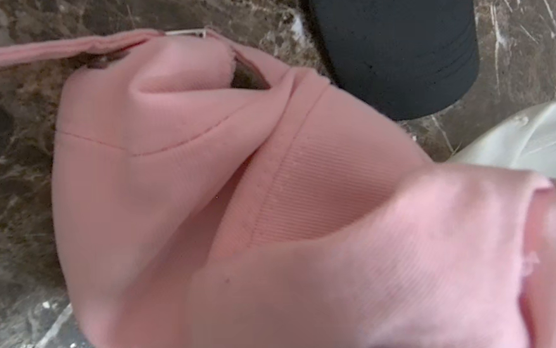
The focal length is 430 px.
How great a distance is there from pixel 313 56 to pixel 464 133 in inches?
6.48

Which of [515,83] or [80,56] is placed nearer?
[80,56]

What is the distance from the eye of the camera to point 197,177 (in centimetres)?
11.6

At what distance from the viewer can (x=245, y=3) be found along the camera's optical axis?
7.79 inches

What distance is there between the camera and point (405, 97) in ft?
0.869

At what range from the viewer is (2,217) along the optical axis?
123 mm

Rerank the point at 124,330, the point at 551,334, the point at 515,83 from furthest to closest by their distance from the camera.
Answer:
the point at 515,83
the point at 124,330
the point at 551,334

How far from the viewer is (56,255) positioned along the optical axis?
13.5 cm

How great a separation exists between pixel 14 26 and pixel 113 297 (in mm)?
89

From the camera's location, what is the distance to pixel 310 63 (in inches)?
9.00

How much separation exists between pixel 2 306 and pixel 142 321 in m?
0.048

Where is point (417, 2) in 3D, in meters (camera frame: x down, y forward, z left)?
(-0.089, 0.253, -0.073)

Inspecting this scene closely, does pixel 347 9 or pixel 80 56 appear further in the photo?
pixel 347 9

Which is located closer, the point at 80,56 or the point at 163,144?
the point at 163,144

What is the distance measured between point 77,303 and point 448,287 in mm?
96

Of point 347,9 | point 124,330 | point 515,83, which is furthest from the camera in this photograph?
point 515,83

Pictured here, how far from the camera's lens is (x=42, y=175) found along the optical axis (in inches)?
5.17

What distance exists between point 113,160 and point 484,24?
350 millimetres

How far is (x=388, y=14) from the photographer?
9.45 inches

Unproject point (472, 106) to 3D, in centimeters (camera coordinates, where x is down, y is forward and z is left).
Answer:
(-4.9, 35.6, -14.0)

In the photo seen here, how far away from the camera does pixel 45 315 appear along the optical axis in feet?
0.433

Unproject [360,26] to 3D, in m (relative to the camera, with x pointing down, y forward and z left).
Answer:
(-0.072, 0.232, -0.040)

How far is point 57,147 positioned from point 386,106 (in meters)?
0.189
